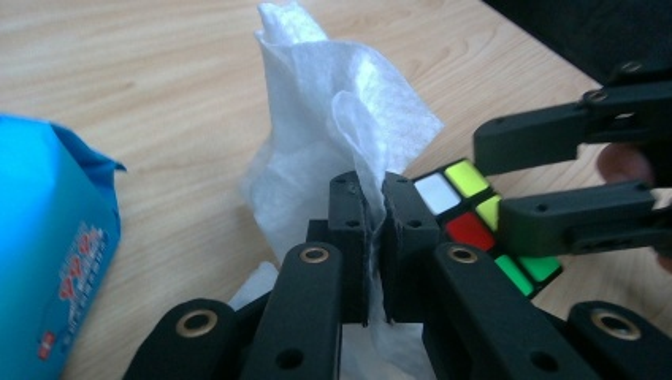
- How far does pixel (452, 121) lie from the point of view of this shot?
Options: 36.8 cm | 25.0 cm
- 25.0 cm
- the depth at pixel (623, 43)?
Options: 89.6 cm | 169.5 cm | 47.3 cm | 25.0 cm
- 89.6 cm
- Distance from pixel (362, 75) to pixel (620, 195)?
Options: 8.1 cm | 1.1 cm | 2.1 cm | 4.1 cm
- 8.1 cm
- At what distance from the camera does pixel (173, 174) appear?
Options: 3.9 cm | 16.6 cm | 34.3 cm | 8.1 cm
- 16.6 cm
